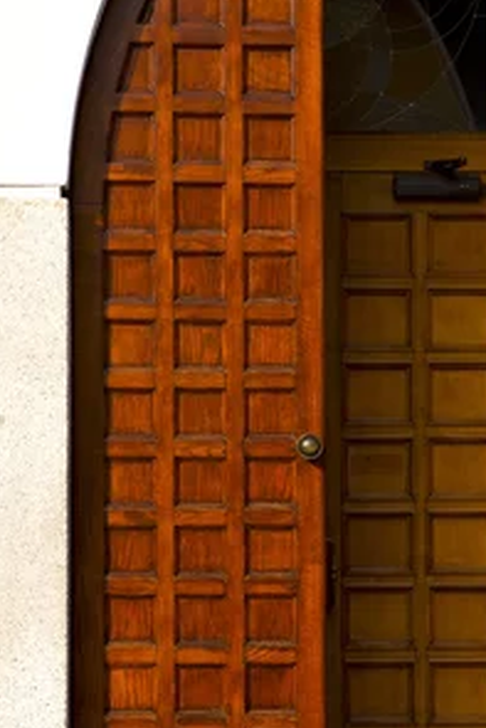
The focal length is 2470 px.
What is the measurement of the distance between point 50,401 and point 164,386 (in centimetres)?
33

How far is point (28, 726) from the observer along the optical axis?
692 centimetres

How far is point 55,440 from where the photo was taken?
6.94 m

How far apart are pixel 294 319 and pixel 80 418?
671 millimetres

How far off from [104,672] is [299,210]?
1422 millimetres

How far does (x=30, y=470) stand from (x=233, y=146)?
3.54 feet

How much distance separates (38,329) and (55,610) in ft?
2.57

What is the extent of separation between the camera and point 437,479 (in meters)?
7.98

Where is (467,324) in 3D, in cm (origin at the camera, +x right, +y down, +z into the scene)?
(73, -13, 797)

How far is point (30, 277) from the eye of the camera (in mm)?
6931

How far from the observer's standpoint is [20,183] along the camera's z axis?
6.93 m

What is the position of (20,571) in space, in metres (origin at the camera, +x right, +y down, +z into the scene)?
(-0.62, 0.58, 6.93)

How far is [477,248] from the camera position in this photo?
798cm

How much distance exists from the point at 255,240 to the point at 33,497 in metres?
0.96

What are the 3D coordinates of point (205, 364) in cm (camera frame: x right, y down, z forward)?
(-11, 0, 706)

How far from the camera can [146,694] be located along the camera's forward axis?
7.06 meters

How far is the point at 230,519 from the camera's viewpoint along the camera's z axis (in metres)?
7.04

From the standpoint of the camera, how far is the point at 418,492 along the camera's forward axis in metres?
7.97
